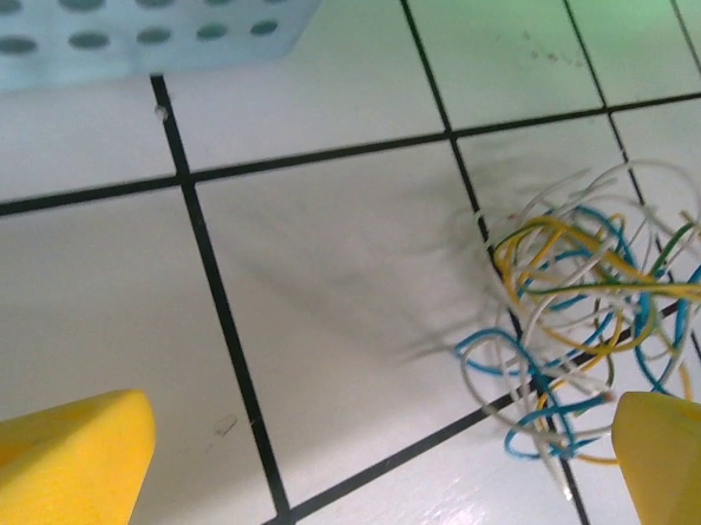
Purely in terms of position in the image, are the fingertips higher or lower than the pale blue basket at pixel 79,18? lower
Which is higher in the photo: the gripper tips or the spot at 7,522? the gripper tips
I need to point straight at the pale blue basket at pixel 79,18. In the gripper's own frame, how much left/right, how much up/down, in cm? left: 6.6, up: 7.2
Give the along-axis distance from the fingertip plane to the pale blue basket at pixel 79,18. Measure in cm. 4.2
